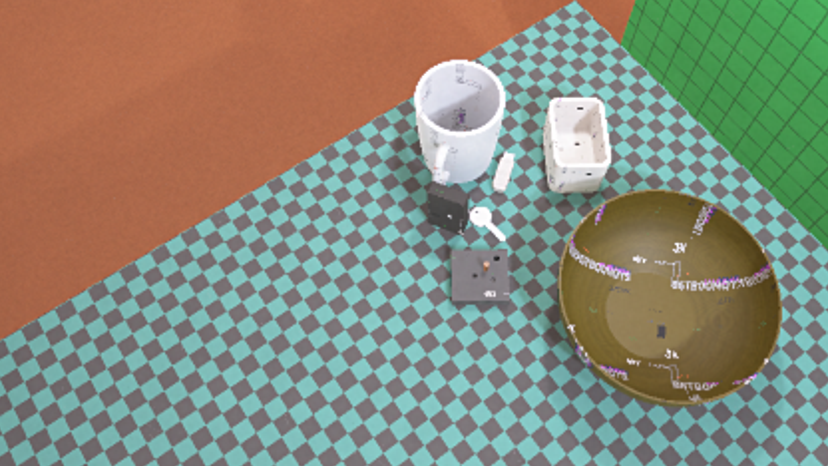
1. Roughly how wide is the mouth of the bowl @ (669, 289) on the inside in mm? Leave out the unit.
226
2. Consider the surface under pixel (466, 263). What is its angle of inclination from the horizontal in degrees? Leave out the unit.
1
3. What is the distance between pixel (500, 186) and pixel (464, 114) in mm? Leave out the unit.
103
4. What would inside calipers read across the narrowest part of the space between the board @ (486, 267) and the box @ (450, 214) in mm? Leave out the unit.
23
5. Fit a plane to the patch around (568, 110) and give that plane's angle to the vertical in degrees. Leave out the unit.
2
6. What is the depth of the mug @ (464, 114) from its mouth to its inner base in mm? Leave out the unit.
121
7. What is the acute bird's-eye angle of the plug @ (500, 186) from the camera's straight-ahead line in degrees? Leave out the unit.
23
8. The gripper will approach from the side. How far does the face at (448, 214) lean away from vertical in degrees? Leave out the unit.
0
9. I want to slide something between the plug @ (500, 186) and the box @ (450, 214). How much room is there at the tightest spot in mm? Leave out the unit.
55
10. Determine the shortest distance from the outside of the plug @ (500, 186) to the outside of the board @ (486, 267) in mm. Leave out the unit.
78
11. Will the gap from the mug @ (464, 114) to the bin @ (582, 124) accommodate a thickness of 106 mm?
no
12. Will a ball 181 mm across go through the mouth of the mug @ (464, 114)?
no
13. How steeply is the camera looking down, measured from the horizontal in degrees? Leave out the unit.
67
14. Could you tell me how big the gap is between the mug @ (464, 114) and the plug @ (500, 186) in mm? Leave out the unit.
11
